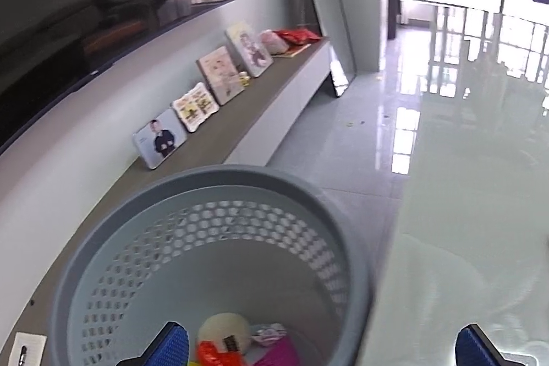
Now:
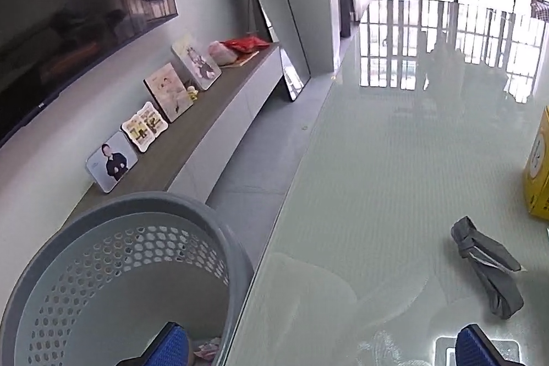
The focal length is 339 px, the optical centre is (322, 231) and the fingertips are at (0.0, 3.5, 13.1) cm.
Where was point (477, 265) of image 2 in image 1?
out of view
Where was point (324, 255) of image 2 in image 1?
[452, 241]
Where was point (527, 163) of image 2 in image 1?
out of view
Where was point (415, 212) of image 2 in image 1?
[522, 211]
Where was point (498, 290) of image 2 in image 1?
out of view
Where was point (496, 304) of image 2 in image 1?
out of view
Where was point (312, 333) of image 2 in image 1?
[451, 312]
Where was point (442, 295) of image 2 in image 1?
out of view
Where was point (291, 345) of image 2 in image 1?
[434, 323]
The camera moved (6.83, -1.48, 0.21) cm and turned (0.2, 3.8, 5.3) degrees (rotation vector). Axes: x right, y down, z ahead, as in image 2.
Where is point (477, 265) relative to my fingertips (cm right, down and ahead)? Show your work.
Match in image 1: out of view, so can't triangulate
Estimated depth: about 18.2 cm
Right of the camera: about 9.1 cm
Down from the camera: about 1.9 cm
Offset = (right, down, depth) - fingertips = (9.1, 1.9, 18.2) - (0.0, 3.5, 13.1) = (9.1, -1.6, 5.1) cm
Is that point where the fingertips would close? no
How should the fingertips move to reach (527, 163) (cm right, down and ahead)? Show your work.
Match in image 1: out of view, so can't triangulate
Estimated depth: about 24.1 cm
Right of the camera: about 17.2 cm
Down from the camera: about -5.7 cm
Offset = (right, down, depth) - fingertips = (17.2, -5.7, 24.1) - (0.0, 3.5, 13.1) = (17.2, -9.2, 11.0) cm
Is that point where the fingertips would close? no
